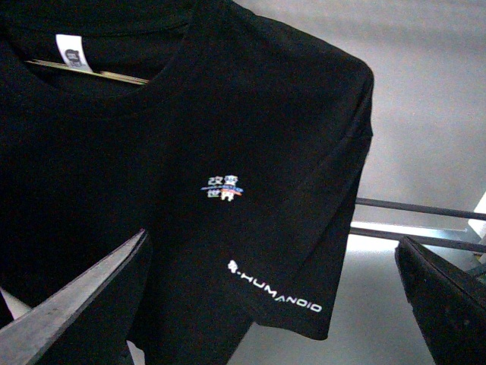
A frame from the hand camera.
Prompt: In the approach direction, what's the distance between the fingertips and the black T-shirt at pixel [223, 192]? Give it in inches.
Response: 6.9

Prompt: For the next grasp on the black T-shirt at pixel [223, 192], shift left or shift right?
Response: left

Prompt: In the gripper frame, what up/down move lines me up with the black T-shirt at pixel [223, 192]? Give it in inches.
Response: down by 3.3

